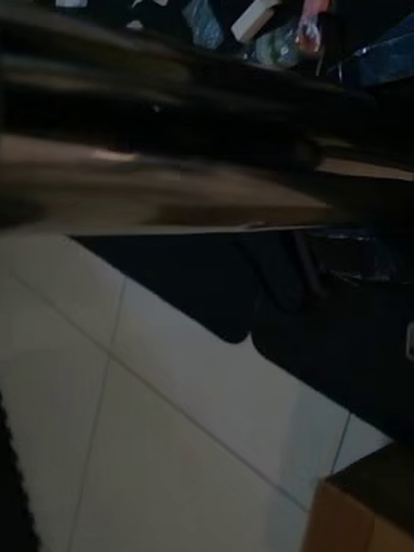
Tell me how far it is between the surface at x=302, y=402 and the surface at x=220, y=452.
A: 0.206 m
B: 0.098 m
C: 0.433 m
A
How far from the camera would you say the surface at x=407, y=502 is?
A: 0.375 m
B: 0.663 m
B
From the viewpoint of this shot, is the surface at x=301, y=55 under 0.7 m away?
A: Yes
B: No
B
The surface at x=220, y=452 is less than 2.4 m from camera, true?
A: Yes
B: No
A
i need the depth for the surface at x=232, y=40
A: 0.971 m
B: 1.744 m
A
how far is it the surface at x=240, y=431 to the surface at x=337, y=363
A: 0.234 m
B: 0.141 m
A
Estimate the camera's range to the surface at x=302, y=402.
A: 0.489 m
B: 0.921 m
B
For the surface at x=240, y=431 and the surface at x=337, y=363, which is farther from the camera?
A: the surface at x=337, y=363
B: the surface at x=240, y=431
B
